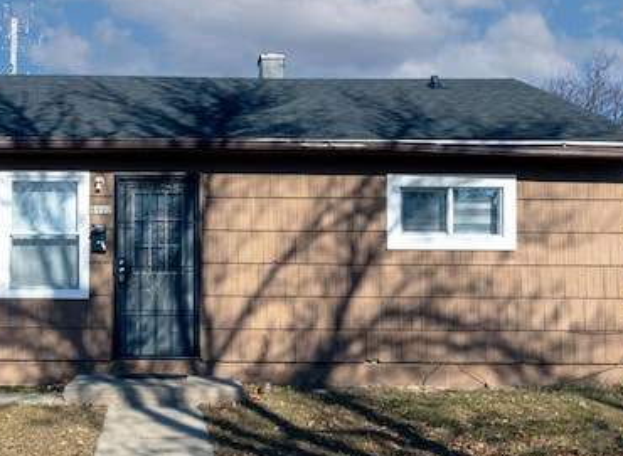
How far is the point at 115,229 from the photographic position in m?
10.5

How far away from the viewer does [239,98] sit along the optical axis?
12.5 m

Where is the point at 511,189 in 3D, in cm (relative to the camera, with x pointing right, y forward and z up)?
(221, 1098, 43)

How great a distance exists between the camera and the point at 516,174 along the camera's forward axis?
1099 centimetres

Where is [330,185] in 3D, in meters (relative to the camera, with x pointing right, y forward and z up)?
(0.21, 10.74, 0.46)

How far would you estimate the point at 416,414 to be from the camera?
927 centimetres

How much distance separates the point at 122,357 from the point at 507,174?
4.72 m

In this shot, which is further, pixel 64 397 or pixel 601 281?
pixel 601 281

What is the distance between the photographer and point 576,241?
11104mm

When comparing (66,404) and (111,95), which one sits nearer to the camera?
(66,404)

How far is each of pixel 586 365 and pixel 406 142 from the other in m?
3.25

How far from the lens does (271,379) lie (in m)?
10.7

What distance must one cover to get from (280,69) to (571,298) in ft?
19.0

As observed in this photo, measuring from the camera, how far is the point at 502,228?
1101cm

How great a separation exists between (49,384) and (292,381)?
263 cm

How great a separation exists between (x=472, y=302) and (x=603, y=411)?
1965 millimetres

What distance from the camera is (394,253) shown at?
1084 cm

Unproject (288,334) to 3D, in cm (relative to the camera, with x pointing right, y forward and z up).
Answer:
(-25, 1071, -116)

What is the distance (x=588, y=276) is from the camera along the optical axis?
11106 mm

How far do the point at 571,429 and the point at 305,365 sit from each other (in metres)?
3.12
